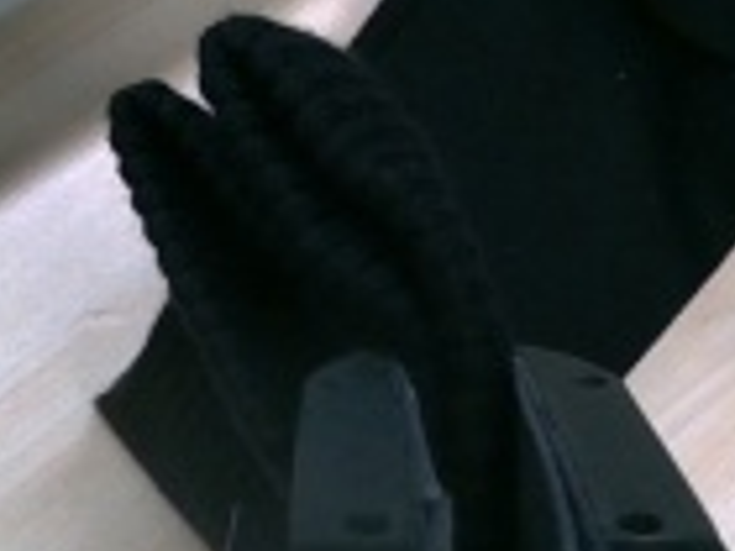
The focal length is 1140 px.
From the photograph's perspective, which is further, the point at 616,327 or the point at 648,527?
the point at 616,327

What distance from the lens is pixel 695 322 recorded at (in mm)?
250

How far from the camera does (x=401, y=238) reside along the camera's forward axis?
0.125m

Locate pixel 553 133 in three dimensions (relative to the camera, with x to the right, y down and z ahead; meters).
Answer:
(0.038, -0.028, 0.234)

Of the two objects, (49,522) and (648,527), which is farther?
(49,522)

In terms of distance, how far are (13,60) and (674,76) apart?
0.131 m

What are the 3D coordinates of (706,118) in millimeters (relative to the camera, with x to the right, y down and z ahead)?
(69, -32, 238)

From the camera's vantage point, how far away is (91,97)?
21.4cm

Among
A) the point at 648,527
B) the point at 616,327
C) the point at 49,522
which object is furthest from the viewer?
the point at 616,327

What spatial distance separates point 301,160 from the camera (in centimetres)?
14.4

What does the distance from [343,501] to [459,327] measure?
3.8 cm

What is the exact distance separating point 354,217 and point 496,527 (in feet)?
0.150

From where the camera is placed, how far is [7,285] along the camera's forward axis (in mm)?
202

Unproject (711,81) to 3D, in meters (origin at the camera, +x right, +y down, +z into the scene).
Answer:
(0.070, -0.039, 0.237)

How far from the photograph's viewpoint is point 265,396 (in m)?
0.138

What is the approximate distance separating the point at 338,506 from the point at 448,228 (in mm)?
51

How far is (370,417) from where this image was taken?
0.305ft

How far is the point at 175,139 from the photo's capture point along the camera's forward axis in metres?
0.153

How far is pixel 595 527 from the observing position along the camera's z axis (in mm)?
78

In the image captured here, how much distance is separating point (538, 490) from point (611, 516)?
0.013 m

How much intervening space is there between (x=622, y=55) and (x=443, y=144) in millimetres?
42

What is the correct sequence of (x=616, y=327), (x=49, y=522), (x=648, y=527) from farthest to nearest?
(x=616, y=327) → (x=49, y=522) → (x=648, y=527)
